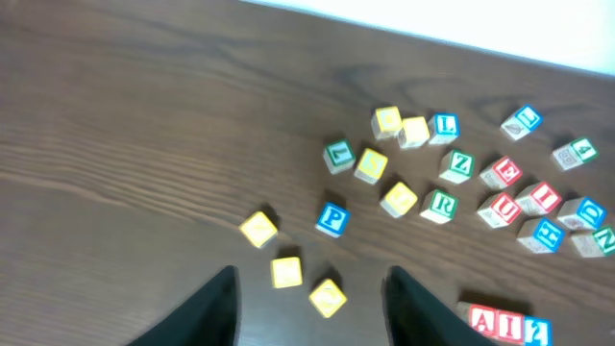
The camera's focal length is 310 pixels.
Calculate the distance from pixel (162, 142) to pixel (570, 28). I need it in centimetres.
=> 57.2 cm
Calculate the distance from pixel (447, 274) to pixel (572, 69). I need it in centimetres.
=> 38.4 cm
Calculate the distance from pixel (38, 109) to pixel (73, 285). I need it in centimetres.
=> 24.7 cm
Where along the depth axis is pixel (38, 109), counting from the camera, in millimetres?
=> 422 mm
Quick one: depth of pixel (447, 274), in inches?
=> 15.0 in
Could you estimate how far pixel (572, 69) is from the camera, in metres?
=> 0.479 m
